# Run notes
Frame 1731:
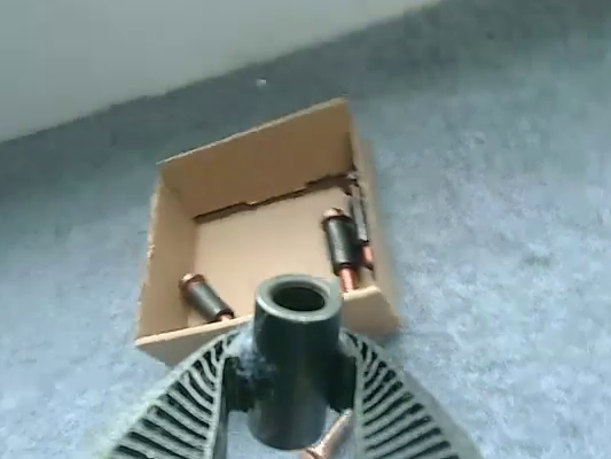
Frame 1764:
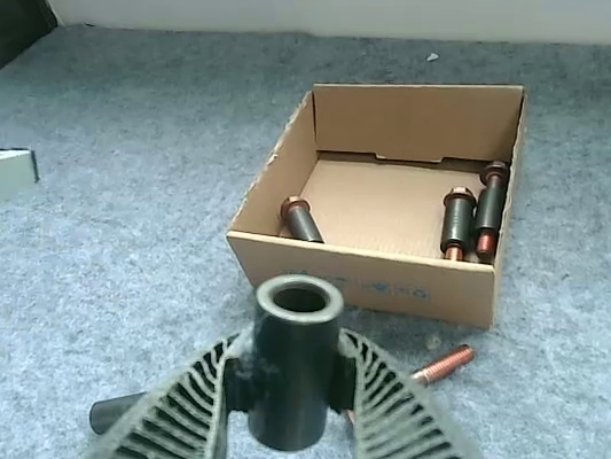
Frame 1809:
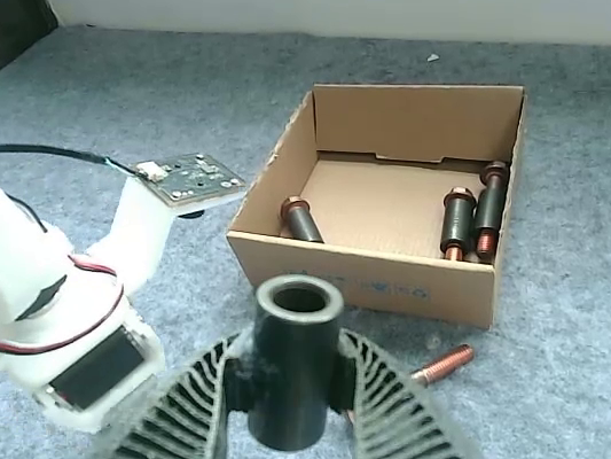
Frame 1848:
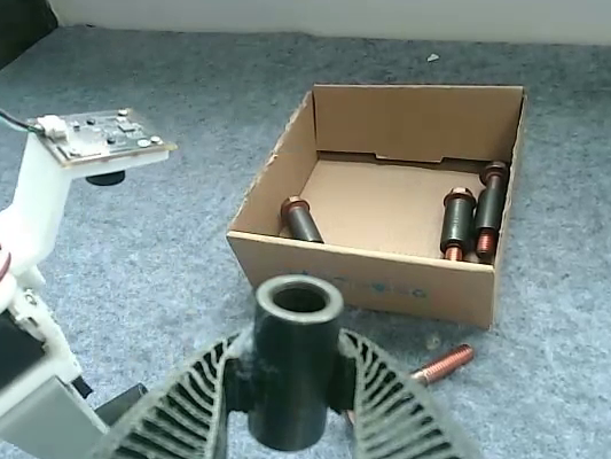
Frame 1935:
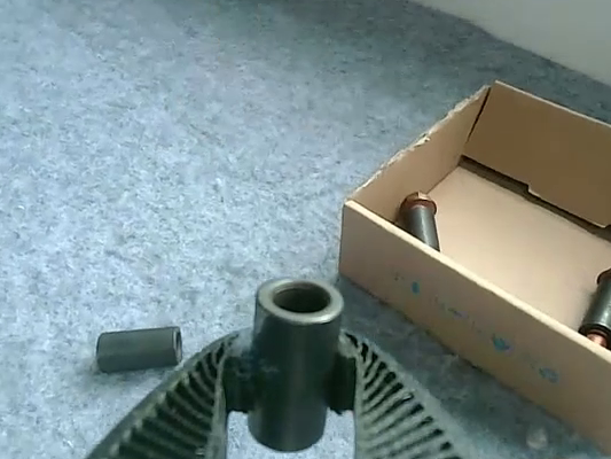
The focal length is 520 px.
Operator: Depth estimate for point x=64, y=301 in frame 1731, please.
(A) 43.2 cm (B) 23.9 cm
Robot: (A)
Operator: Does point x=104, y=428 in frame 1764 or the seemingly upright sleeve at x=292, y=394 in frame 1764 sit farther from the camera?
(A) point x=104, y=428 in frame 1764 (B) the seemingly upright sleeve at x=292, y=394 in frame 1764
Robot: (A)
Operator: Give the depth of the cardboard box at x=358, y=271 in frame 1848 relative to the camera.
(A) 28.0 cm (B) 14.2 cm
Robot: (A)
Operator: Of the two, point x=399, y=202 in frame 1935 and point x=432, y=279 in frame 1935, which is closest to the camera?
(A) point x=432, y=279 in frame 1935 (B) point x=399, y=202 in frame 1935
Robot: (A)
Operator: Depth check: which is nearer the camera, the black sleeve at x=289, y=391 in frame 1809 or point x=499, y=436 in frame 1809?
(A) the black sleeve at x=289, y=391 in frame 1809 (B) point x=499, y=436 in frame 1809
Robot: (A)
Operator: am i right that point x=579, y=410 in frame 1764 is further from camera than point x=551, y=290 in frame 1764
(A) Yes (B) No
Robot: (B)
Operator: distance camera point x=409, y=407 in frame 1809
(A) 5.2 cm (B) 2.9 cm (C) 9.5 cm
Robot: (C)
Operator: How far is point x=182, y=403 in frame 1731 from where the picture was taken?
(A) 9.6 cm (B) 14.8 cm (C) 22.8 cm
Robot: (A)
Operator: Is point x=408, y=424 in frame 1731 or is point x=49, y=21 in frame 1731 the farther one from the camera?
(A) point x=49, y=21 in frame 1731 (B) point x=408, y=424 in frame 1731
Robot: (A)
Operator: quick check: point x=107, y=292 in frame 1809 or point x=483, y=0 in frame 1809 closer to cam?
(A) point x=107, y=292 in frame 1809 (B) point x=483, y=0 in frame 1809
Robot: (A)
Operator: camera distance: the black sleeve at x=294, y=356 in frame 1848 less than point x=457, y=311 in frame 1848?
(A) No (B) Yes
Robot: (B)
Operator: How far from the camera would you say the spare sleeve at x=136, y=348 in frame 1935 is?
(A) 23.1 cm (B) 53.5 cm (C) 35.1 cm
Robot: (A)
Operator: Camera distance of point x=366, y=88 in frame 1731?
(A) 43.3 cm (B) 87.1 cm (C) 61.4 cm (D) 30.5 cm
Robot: (A)
